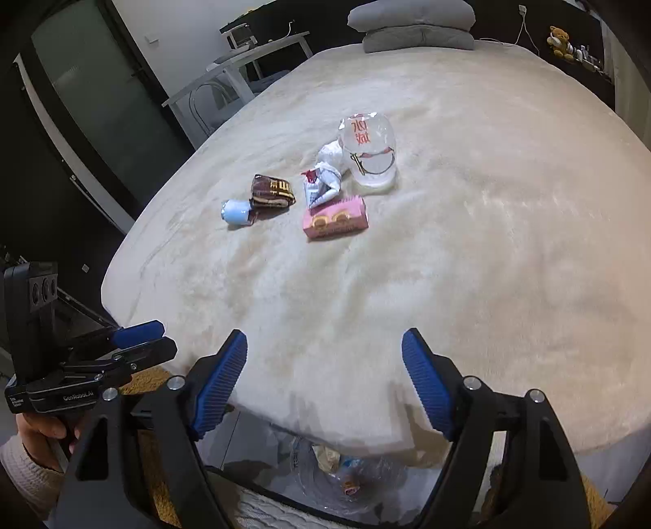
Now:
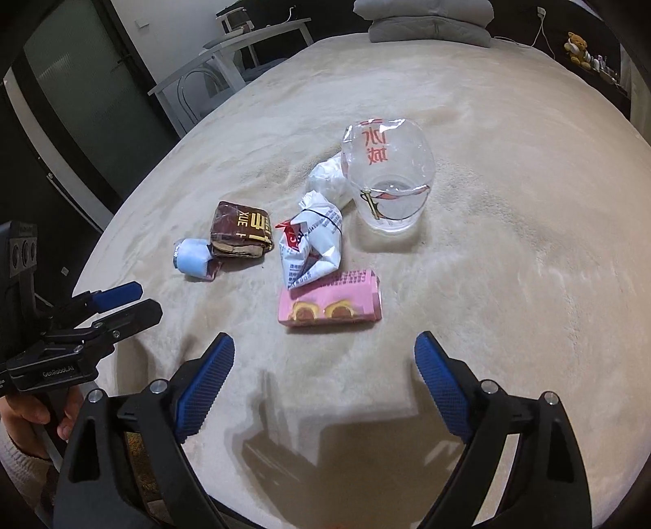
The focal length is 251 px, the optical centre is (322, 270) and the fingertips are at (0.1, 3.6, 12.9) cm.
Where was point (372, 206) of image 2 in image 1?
[358, 164]
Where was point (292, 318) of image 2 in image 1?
[312, 225]
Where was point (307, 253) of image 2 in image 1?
[320, 186]
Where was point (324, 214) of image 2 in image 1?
[330, 170]
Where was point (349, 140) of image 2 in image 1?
[343, 128]
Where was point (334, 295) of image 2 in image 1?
[337, 209]
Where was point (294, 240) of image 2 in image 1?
[312, 180]
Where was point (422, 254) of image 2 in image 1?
[395, 195]
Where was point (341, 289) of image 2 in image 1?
[341, 205]
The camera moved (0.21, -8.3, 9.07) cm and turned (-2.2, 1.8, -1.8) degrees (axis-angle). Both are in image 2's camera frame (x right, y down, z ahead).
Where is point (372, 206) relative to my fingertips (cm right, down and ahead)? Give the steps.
Same point in image 1: (358, 164)
Lens distortion: too large to triangulate
Depth by eye ≈ 16.5 cm
Right of the camera = (x - centre x) * depth / focal length = (372 - 322) * 16.5 / 251 = 3.3 cm
Down from the camera = (y - centre y) * depth / focal length = (206 - 270) * 16.5 / 251 = -4.2 cm
Offset = (right, down, depth) - fingertips = (3.3, -4.2, 16.5) - (0.1, 3.6, 12.9) = (3.2, -7.8, 3.6) cm
Is that point where the fingertips would close? no
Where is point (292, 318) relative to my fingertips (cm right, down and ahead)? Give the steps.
Same point in image 1: (312, 225)
Lens distortion: small
Corrected for the turn = (312, 225) rotated by (2.2, -1.8, 1.8) degrees = (306, 214)
Parallax in y = 214 - 318 = -104 px
Pixels from centre = 214 - 270 = -56 px
Depth = (focal length * move down - pixels from centre * move ahead) / parallax = (251 * (-8.3) - (-56) * 9.07) / (-104) = (-2083.3 - (-507.92)) / (-104) = -1575.38 / (-104) = 15.1 cm
Right of the camera = (x - centre x) * depth / focal length = (292 - 322) * 15.1 / 251 = -1.8 cm
Down from the camera = (y - centre y) * depth / focal length = (318 - 270) * 15.1 / 251 = 2.9 cm
Offset = (right, down, depth) - fingertips = (-1.8, 2.9, 15.1) - (0.1, 3.6, 12.9) = (-1.9, -0.7, 2.2) cm
Is that point where the fingertips would close? no
